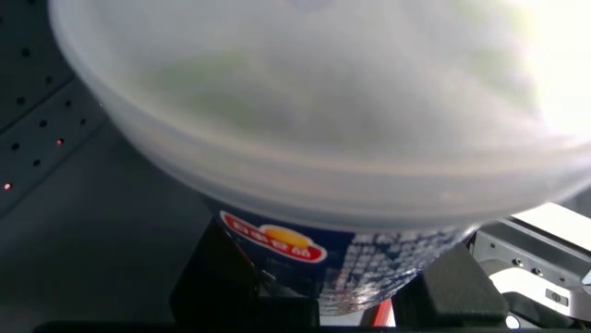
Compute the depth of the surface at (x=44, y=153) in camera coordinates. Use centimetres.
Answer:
about 24.9 centimetres
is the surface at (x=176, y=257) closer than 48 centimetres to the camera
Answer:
yes
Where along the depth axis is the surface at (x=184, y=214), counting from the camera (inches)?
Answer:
about 9.9 inches
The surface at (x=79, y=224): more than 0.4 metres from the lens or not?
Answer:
no
